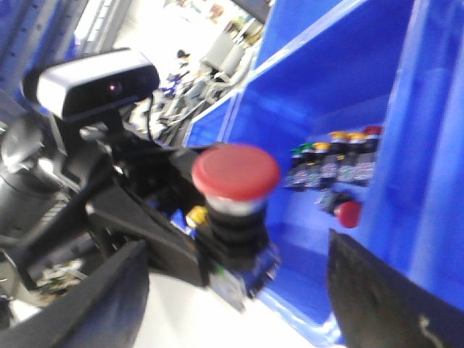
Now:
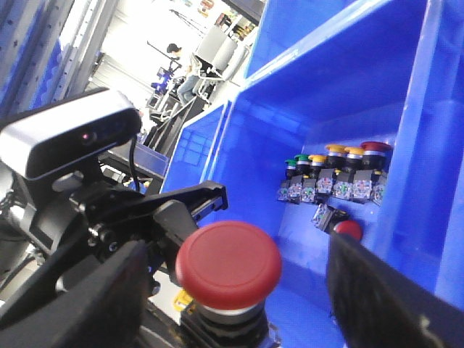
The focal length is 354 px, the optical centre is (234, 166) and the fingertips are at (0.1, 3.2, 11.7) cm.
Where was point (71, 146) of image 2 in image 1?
[99, 95]
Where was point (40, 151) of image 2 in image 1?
[74, 93]
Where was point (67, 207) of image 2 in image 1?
[94, 150]
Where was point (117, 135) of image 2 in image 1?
[139, 88]
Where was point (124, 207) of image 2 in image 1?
[144, 153]
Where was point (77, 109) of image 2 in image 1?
[104, 62]
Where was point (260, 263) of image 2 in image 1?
[262, 170]
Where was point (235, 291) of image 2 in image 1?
[241, 186]
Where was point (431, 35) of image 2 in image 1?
[423, 11]
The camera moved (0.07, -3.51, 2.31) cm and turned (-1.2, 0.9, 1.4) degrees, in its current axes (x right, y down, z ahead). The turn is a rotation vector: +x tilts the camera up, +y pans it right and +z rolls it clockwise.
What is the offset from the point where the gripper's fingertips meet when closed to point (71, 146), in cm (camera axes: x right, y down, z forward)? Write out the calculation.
Match in image 1: (99, 95)
Lens distortion: small
Without the rotation = (99, 95) rotated by (1.2, -0.9, -1.4) degrees = (90, 90)
Shift in y = 90 - 146 = -56 px
Pixels from centre = 90 - 166 = -76 px
Depth = (focal length · move down - pixels from centre · move ahead) / shift = (354 · (-3.51) - (-76) · 2.31) / (-56) = (-1242.54 - (-175.56)) / (-56) = -1066.98 / (-56) = 19.1 cm
Right of the camera = (x - centre x) · depth / focal length = (71 - 234) · 19.1 / 354 = -8.8 cm
Down from the camera = (y - centre y) · depth / focal length = (146 - 166) · 19.1 / 354 = -1.1 cm
Offset = (right, down, depth) - fingertips = (-8.8, -1.1, 19.1) - (0.1, 3.2, 11.7) = (-8.9, -4.3, 7.4) cm
Between the fingers? no
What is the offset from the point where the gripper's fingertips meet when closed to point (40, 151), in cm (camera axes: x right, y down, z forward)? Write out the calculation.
Match in image 1: (74, 93)
Lens distortion: small
Without the rotation = (74, 93) rotated by (1.2, -0.9, -1.4) degrees = (65, 89)
Shift in y = 89 - 151 = -62 px
Pixels from centre = 89 - 166 = -77 px
Depth = (focal length · move down - pixels from centre · move ahead) / shift = (354 · (-3.51) - (-77) · 2.31) / (-62) = (-1242.54 - (-177.87)) / (-62) = -1064.67 / (-62) = 17.2 cm
Right of the camera ≈ -9.3 cm
Down from the camera ≈ -0.7 cm
Offset = (right, down, depth) - fingertips = (-9.3, -0.7, 17.2) - (0.1, 3.2, 11.7) = (-9.4, -3.9, 5.5) cm
Between the fingers? no
